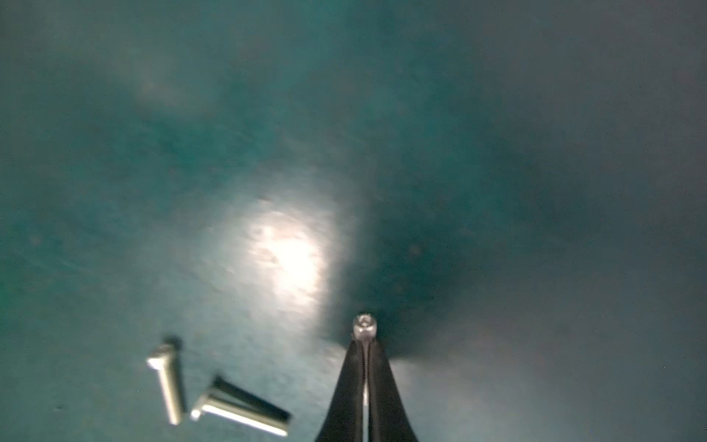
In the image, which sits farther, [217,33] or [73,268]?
[73,268]

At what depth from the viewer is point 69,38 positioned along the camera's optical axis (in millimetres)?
83

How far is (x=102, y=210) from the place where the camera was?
9.5 centimetres

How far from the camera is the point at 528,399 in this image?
97 millimetres

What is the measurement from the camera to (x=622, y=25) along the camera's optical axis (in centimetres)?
7.0

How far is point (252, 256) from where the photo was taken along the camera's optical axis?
0.094 m

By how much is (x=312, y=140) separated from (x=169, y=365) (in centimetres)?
10.7

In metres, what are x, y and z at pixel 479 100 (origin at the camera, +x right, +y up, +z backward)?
(0.036, 0.033, -0.077)

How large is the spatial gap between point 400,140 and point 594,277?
3.15 inches

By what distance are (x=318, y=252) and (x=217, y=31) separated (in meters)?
0.075

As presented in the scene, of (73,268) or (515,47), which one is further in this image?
(73,268)

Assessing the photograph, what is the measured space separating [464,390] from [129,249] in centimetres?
14.2

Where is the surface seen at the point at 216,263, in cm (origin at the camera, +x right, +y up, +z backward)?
(-5.6, -1.8, -9.5)

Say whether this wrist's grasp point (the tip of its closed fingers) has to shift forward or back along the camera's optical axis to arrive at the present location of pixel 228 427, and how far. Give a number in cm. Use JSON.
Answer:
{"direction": "forward", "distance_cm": 1.8}

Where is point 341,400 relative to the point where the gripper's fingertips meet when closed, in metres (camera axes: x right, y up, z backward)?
(-0.005, 0.005, 0.030)

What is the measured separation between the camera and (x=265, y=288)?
9.6 centimetres

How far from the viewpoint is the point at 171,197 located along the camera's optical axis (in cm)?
9.2

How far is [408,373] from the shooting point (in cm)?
9.9

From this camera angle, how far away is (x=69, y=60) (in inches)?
3.33

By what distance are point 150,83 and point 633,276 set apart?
0.176 metres

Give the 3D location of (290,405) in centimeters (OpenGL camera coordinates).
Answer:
(-3.1, -7.7, -10.7)

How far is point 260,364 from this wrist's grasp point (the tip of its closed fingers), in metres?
0.043

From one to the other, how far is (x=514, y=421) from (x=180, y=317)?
14.1 cm

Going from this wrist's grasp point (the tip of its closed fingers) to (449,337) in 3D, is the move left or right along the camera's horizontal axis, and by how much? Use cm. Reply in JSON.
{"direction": "right", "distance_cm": 3.4}
